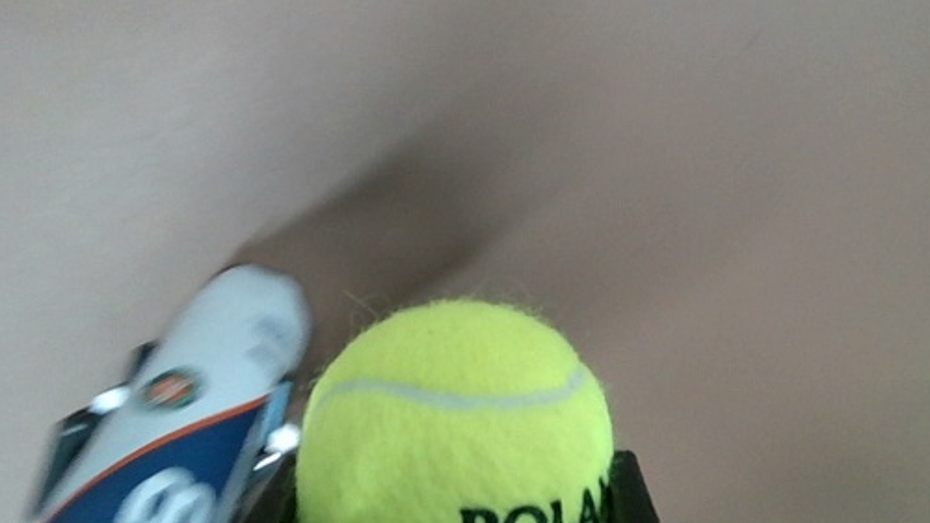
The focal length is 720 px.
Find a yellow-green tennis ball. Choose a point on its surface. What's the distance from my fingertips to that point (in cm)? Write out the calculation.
Where the fingertips would meet: at (458, 481), depth ≈ 16.4 cm
Yellow-green tennis ball: at (458, 440), depth ≈ 11.8 cm
Forward = object depth - fingertip depth = 11.8 - 16.4 = -4.6 cm
Right of the fingertips ≈ 0.3 cm
Down from the fingertips ≈ -2.3 cm
Distance = √(forward² + right² + down²) = √((-4.6)² + 0.3² + (-2.3)²) = 5.2 cm
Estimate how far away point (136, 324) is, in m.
0.47
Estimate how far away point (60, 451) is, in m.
0.38
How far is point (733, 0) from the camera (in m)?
0.36
